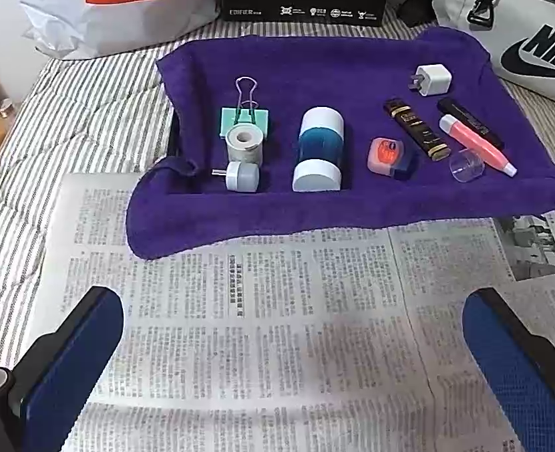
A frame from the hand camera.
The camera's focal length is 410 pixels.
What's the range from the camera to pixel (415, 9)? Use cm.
48.8 centimeters.
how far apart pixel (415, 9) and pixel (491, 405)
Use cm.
49.6 centimeters.
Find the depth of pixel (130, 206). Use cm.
28.6 centimeters.
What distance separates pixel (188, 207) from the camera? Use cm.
28.2 centimeters.
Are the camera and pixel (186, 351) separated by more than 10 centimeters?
Yes.
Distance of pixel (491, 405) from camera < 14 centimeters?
No.
